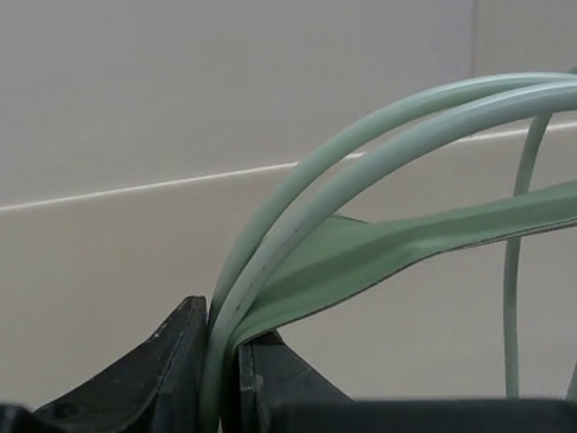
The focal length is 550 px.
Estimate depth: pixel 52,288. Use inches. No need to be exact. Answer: about 21 in
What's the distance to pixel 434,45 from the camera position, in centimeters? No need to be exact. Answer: about 49 cm
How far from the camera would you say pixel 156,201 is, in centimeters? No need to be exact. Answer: about 51 cm
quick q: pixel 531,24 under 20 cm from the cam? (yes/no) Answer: no
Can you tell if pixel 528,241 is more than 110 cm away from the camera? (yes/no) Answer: no
